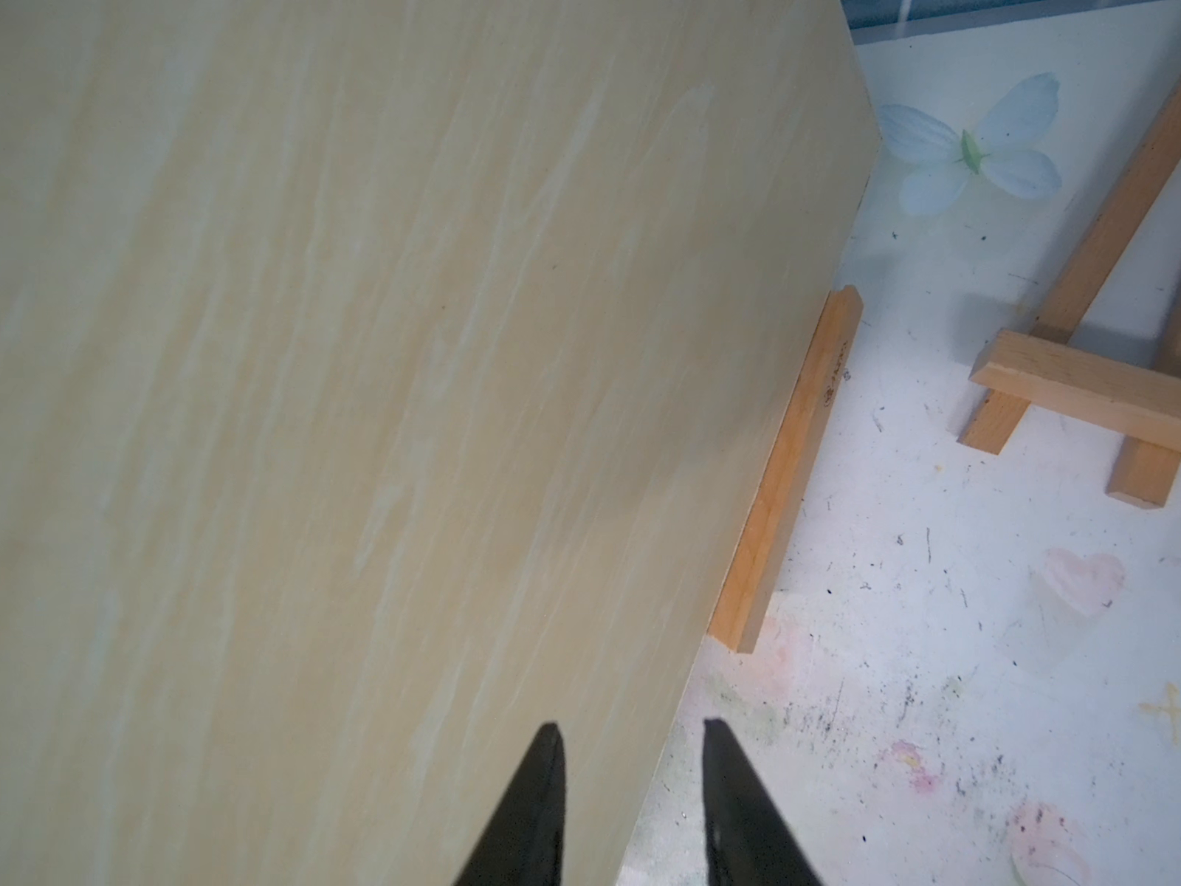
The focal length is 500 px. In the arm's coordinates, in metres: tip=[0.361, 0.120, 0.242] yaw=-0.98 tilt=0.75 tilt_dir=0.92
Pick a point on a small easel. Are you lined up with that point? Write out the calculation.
Small easel: pixel (1162, 404)
Where the gripper would land if lowered vertically: (719, 644)
Error right in the image ≈ 0.211 m
Error up in the image ≈ 0.109 m
Image right, in the arm's axes = (cos(yaw), sin(yaw)) = (cos(-0.98), sin(-0.98)) = (0.557, -0.830)
Image up, in the arm's axes = (-sin(yaw), cos(yaw)) = (0.830, 0.557)
Move = error right × image right + error up × image up = 0.211 × (0.557, -0.830) + 0.109 × (0.830, 0.557) = (0.208, -0.114) m
Goal = tip + move = (0.361, 0.120) + (0.208, -0.114) = (0.569, 0.006) m
Distance to move = √(0.208² + (-0.114)²) = 0.237 m
Lined up (within 0.02 m)? 0.237 ≥ 0.02, so no
